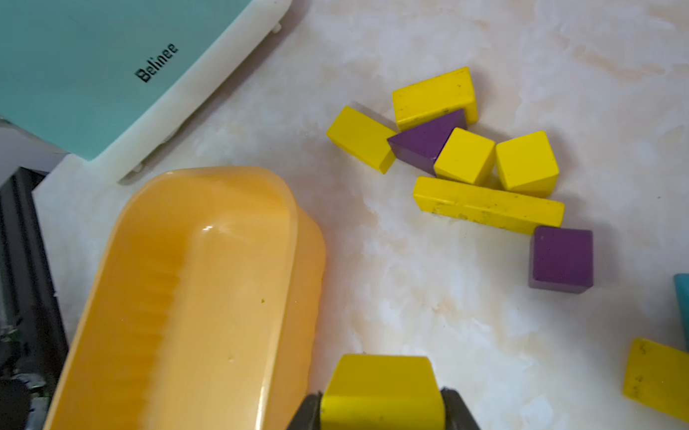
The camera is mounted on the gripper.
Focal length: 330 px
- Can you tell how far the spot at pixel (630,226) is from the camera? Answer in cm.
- 18.3 cm
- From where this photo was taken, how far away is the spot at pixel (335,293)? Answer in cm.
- 25.1 cm
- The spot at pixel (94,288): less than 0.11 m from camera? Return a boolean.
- false
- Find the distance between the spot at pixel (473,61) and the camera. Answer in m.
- 0.264 m
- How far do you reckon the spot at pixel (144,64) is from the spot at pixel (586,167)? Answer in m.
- 0.371 m
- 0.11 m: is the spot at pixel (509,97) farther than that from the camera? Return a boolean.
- true
